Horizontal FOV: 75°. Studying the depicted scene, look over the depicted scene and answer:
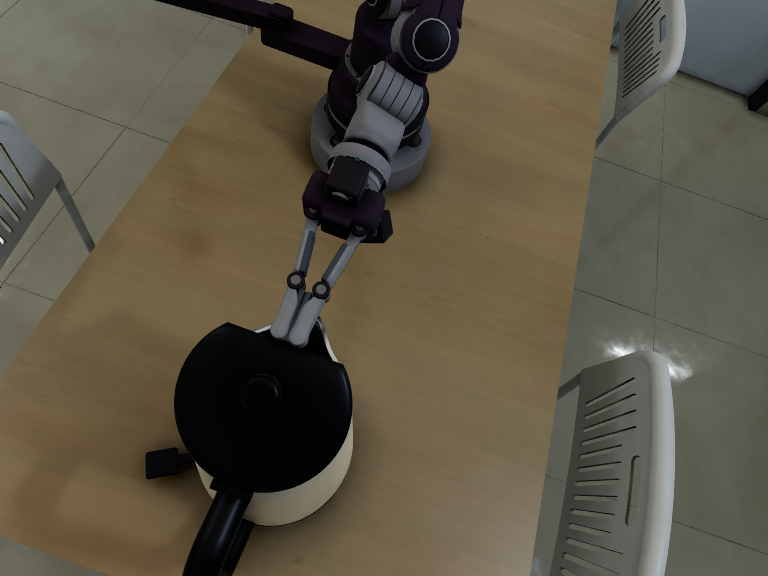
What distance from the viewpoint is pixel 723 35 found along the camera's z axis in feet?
6.69

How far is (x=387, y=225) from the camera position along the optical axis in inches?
17.19

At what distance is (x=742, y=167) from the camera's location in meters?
2.01

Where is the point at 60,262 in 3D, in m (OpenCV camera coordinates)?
(-0.881, -0.069, 1.364)

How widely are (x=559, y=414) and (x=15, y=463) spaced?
1.27 metres

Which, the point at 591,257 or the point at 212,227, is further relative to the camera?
the point at 591,257

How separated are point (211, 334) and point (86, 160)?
1489mm

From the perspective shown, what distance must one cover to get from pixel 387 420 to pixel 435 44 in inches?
15.37

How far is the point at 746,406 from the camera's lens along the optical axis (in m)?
1.52

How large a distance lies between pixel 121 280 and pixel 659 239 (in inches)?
68.62

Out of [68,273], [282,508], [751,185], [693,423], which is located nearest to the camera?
[282,508]

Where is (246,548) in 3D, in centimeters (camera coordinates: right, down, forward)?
(-13.5, 25.6, 49.1)

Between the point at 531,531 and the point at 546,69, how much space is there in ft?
2.48

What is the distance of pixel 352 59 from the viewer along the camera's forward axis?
59.2cm

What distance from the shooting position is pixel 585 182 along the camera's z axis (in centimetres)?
78.7

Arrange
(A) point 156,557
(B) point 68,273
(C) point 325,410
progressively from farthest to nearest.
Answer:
(B) point 68,273, (A) point 156,557, (C) point 325,410

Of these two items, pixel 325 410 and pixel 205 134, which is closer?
pixel 325 410

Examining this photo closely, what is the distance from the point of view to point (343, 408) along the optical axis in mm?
327

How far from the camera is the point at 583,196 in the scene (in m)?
0.77

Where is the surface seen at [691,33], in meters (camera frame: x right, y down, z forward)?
(1.271, -1.052, 2.070)

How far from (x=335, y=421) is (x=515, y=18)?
90.5cm

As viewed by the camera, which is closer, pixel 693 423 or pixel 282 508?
pixel 282 508

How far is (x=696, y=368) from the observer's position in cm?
155.3
